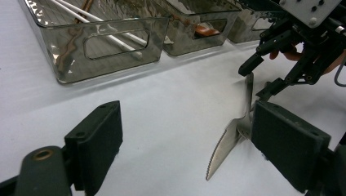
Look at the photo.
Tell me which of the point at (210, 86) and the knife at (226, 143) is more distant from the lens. the point at (210, 86)
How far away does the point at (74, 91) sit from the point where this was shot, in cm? about 21.2 centimetres
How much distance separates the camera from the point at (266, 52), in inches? about 10.6 inches
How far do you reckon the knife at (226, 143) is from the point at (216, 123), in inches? about 1.2 inches
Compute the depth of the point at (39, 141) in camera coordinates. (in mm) about 165 millimetres
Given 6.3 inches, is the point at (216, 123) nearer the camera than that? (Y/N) N
